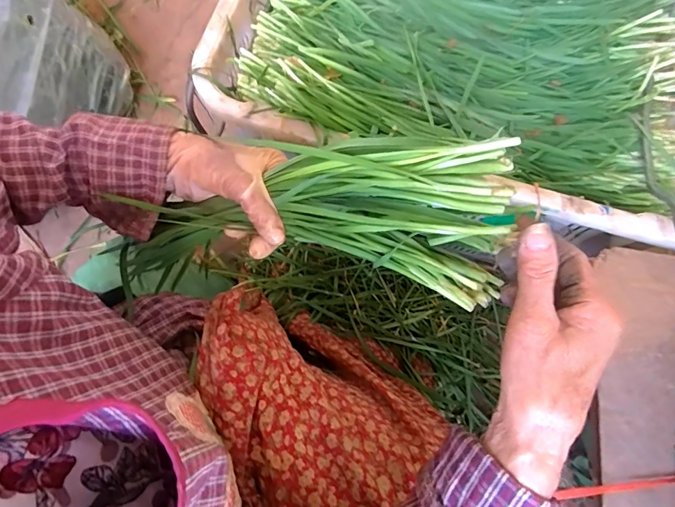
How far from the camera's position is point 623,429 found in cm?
38.6

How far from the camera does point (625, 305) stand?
1.385 feet

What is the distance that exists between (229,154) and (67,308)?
6.36 inches

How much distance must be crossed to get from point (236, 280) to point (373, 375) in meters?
0.369

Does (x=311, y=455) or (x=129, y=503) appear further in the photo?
(x=311, y=455)

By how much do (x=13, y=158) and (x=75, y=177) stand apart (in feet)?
0.145

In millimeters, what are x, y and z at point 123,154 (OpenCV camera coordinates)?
(-170, -79, 321)

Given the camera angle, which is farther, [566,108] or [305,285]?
[305,285]

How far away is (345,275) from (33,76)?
0.641 meters

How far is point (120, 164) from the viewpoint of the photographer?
1.057 feet

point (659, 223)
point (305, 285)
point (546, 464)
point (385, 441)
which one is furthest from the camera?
point (305, 285)

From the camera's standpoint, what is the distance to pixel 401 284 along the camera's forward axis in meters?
0.780

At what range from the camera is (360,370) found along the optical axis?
50.7cm

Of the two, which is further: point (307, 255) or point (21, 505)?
point (307, 255)

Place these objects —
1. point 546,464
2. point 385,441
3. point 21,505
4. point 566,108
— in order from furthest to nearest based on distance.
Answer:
point 566,108, point 385,441, point 546,464, point 21,505

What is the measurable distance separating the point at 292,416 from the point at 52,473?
19.7 cm

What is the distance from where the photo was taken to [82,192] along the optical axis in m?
0.346

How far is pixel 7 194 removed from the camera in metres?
0.318

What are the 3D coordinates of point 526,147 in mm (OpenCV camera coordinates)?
(243, -136, 521)

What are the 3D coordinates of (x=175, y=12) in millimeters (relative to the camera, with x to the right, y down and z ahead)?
(-390, -581, 975)

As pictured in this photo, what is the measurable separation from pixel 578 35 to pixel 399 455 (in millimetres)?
564

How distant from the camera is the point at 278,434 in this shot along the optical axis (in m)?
0.353

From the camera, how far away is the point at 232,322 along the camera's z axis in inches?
15.73
